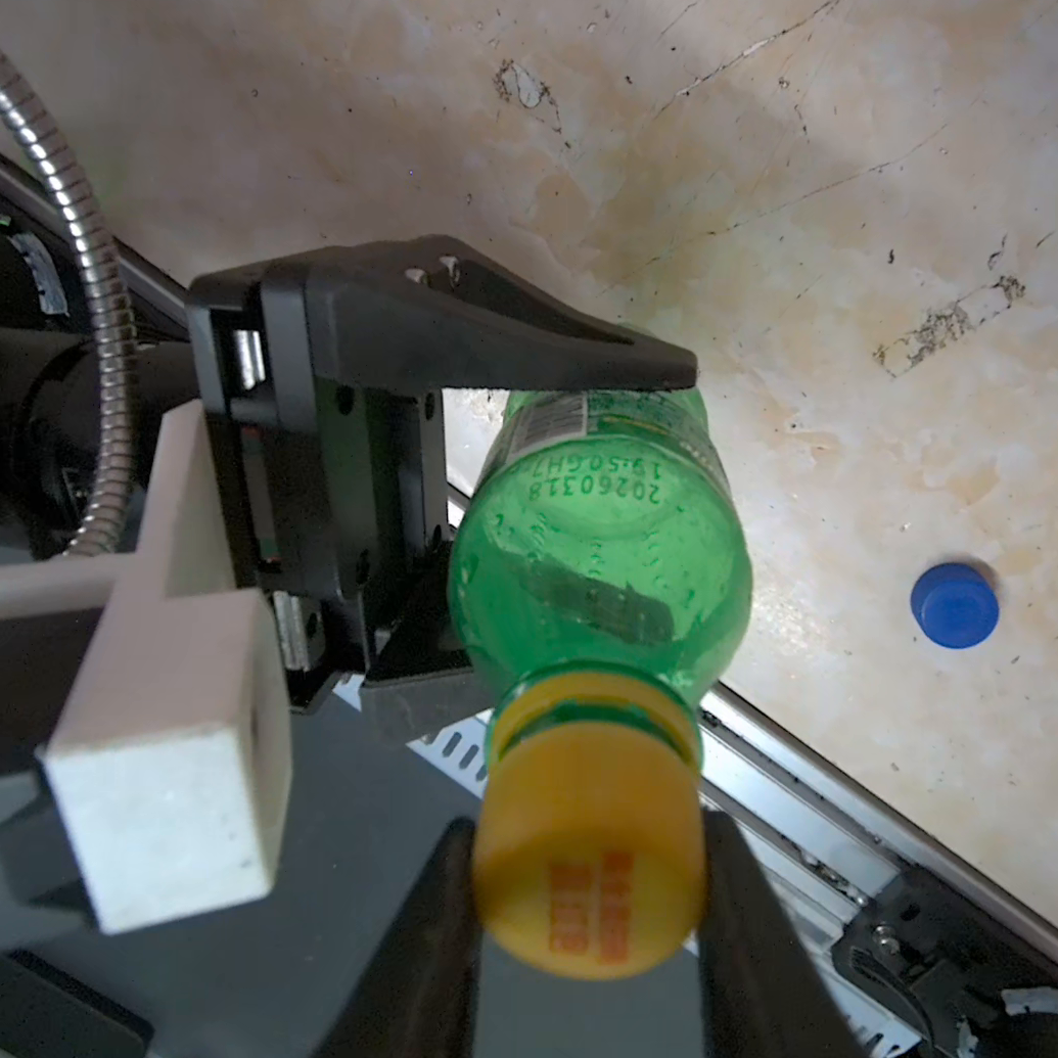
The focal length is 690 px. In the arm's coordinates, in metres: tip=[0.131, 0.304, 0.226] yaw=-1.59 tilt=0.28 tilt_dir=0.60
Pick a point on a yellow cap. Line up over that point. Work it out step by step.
Yellow cap: at (588, 860)
Spot straight below the gripper: (595, 865)
Offset right in the image ≈ 0.002 m
Offset up in the image ≈ 0.015 m
Image right, in the arm's axes = (cos(yaw), sin(yaw)) = (cos(-1.59), sin(-1.59)) = (-0.019, -1.000)
Image up, in the arm's axes = (-sin(yaw), cos(yaw)) = (1.000, -0.019)
Move = offset right · image right + offset up · image up = 0.002 · (-0.019, -1.000) + 0.015 · (1.000, -0.019) = (0.015, -0.002) m
New position = tip + move = (0.131, 0.304) + (0.015, -0.002) = (0.146, 0.302) m
Length of the move = √(0.015² + (-0.002)²) = 0.015 m
Lined up before moving (within 0.02 m)? 0.015 < 0.02, so yes
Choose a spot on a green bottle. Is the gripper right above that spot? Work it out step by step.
Green bottle: at (601, 575)
Spot straight below the gripper: (595, 865)
Offset right in the image ≈ -0.005 m
Offset up in the image ≈ 0.029 m
Image right, in the arm's axes = (cos(yaw), sin(yaw)) = (cos(-1.59), sin(-1.59)) = (-0.019, -1.000)
Image up, in the arm's axes = (-sin(yaw), cos(yaw)) = (1.000, -0.019)
Move = offset right · image right + offset up · image up = -0.005 · (-0.019, -1.000) + 0.029 · (1.000, -0.019) = (0.029, 0.004) m
New position = tip + move = (0.131, 0.304) + (0.029, 0.004) = (0.160, 0.308) m
Length of the move = √(0.029² + 0.004²) = 0.029 m
Lined up (within 0.02 m)? 0.029 ≥ 0.02, so no
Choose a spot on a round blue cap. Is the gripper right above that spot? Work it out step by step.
Round blue cap: at (956, 608)
Spot straight below the gripper: (595, 865)
Offset right in the image ≈ 0.117 m
Offset up in the image ≈ -0.047 m, ignoring height (the point only appears above the landing spot because of the viewpoint)
Image right, in the arm's axes = (cos(yaw), sin(yaw)) = (cos(-1.59), sin(-1.59)) = (-0.019, -1.000)
Image up, in the arm's axes = (-sin(yaw), cos(yaw)) = (1.000, -0.019)
Move = offset right · image right + offset up · image up = 0.117 · (-0.019, -1.000) + (-0.047) · (1.000, -0.019) = (-0.049, -0.116) m
New position = tip + move = (0.131, 0.304) + (-0.049, -0.116) = (0.082, 0.188) m
Length of the move = √((-0.049)² + (-0.116)²) = 0.126 m
Lined up (within 0.02 m)? 0.126 ≥ 0.02, so no
